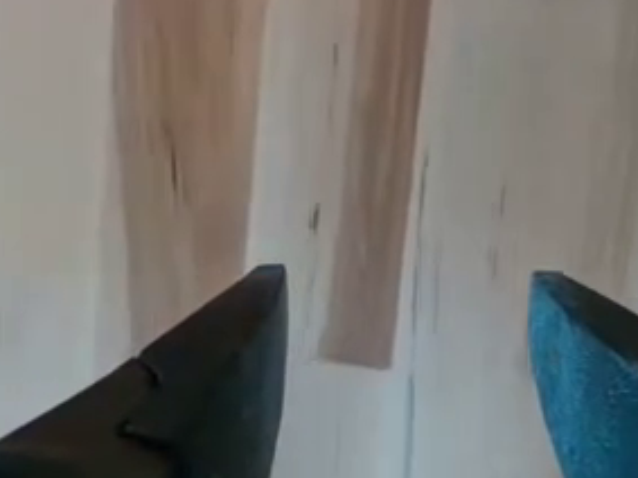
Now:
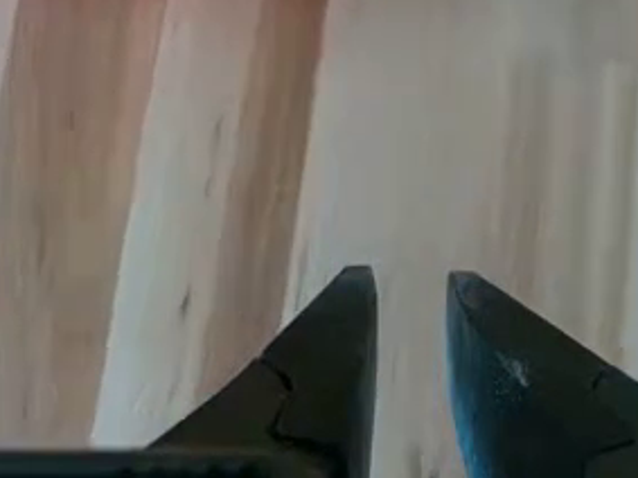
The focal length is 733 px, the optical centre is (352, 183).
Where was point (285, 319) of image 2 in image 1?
[408, 230]
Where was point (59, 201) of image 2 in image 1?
[186, 123]
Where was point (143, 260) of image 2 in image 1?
[272, 176]
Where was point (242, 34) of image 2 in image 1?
out of view
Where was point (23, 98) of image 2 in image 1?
[138, 22]
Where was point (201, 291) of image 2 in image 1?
[330, 204]
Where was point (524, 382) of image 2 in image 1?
on the gripper
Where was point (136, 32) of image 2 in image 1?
out of view
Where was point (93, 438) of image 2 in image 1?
hidden
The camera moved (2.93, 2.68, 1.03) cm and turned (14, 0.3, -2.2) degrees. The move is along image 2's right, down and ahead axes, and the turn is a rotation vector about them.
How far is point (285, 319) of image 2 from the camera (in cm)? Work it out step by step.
Match in image 1: (408, 230)
Lens distortion: small
With the camera's turn undone = (408, 230) rotated by (-14, -0.3, 2.2) degrees = (401, 419)
Parallax in x = 401 − 285 = 116 px
Pixels from centre = 401 − 352 = 49 px
Depth = (focal length × move right − pixels from centre × move ahead) ÷ parallax = (733 × 2.93 − 49 × 1.03) ÷ 116 = (2147.69 − 50.47) ÷ 116 = 2097.22 ÷ 116 = 18.1 cm
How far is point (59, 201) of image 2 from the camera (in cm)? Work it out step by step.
Match in image 1: (186, 123)
Lens distortion: small
With the camera's turn undone = (186, 123) rotated by (-14, -0.3, 2.2) degrees = (179, 297)
Parallax in x = 179 − 59 = 120 px
Pixels from centre = 179 − 352 = -173 px
Depth = (focal length × move right − pixels from centre × move ahead) ÷ parallax = (733 × 2.93 − (-173) × 1.03) ÷ 120 = (2147.69 − (-178.19)) ÷ 120 = 2325.88 ÷ 120 = 19.4 cm
